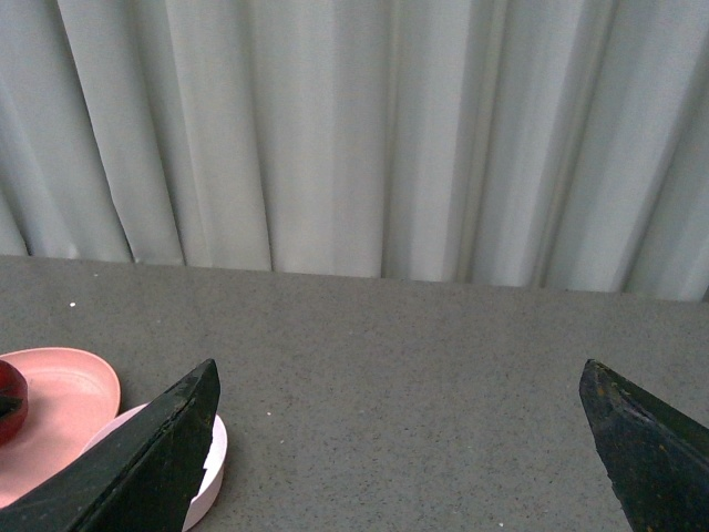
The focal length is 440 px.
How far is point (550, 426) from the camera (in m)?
0.45
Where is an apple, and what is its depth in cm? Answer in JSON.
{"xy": [13, 385], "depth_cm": 40.9}
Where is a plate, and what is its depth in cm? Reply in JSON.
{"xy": [72, 385], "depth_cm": 48.4}
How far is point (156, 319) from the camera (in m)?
0.60
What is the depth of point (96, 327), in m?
0.58
